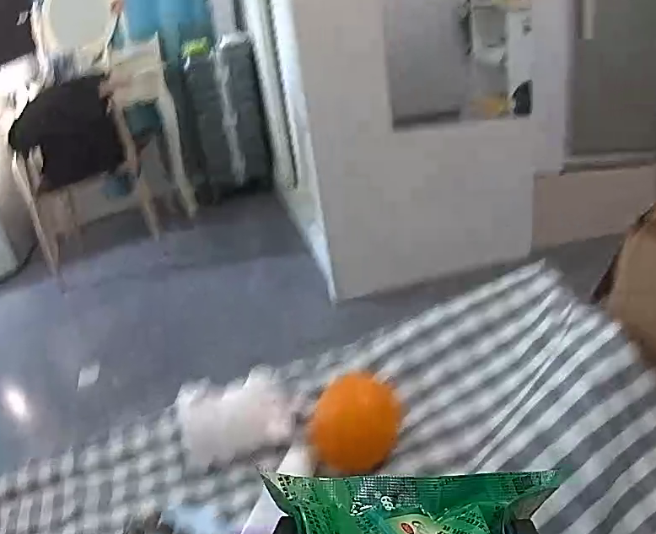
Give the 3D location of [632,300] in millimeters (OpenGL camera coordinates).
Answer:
(185, -12, -280)

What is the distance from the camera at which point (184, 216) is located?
232.6 cm

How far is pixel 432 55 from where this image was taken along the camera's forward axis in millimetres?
1202

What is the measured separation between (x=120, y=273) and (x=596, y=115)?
5.731 feet

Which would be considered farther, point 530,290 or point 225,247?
point 225,247

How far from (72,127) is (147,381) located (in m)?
0.94

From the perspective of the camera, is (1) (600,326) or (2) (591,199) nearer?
(1) (600,326)

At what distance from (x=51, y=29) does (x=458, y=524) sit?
9.109 feet

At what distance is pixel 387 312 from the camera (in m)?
1.36

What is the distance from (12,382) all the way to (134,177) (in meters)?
0.81

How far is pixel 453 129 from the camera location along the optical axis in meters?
1.28

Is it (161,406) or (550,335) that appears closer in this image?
(550,335)

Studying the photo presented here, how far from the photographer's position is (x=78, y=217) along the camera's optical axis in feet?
8.39

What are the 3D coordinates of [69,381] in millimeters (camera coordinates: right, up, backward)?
(-765, -286, -1368)

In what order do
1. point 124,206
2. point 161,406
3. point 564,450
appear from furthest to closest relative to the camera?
point 124,206
point 161,406
point 564,450

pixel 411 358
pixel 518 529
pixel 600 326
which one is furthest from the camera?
pixel 411 358

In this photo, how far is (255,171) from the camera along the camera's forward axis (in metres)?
2.38

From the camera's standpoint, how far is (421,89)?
4.052 ft

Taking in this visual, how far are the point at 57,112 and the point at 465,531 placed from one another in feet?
6.03

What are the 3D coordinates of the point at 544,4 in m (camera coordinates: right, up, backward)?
(0.535, 0.756, -1.209)

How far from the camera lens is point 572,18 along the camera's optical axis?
1.24m

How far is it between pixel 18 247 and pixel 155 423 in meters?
2.46

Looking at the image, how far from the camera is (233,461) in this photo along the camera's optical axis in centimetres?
29.7
